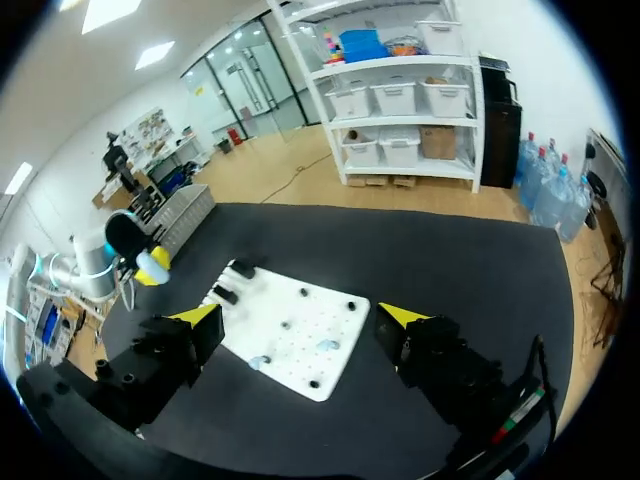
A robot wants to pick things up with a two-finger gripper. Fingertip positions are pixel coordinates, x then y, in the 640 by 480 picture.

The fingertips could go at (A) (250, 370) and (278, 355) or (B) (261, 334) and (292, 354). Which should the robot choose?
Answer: A

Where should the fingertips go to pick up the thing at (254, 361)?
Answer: [[246, 363], [282, 365]]

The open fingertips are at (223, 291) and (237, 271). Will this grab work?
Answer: No

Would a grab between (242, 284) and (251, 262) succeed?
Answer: Yes

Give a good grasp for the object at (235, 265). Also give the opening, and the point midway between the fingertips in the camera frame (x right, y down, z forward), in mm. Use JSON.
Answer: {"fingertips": [[237, 288], [254, 258]], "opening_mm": 71, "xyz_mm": [-117, 76, 389]}

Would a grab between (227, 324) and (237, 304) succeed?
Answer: No

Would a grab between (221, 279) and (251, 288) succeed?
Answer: No

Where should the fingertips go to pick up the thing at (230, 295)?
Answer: [[222, 306], [233, 288]]

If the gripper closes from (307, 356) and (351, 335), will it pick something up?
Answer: Yes

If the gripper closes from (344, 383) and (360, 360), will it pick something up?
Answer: No

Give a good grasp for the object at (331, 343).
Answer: [[324, 336], [336, 356]]

